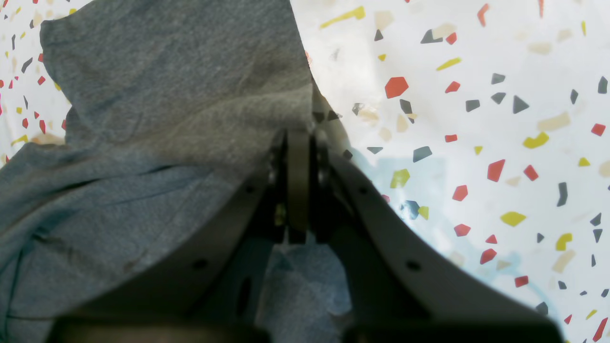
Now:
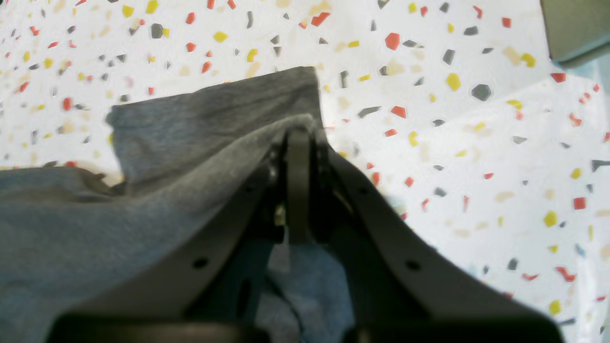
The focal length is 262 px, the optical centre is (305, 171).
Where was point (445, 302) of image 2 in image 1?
on the gripper
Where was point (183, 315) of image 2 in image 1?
on the gripper
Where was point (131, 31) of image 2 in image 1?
out of view
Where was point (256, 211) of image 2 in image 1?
on the gripper
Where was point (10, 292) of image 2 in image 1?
[1, 200]
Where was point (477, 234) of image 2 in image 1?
[562, 46]
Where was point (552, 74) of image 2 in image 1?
out of view
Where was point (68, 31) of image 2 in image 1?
out of view
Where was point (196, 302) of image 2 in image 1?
on the gripper
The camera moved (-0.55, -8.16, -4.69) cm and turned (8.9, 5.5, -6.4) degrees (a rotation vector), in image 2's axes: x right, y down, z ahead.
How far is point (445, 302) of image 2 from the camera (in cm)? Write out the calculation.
Match in image 1: it moves with the camera, so can't triangulate
Depth ≈ 4.8 cm
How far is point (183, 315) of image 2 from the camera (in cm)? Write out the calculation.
Match in image 1: it moves with the camera, so can't triangulate
Depth ≈ 4.5 cm
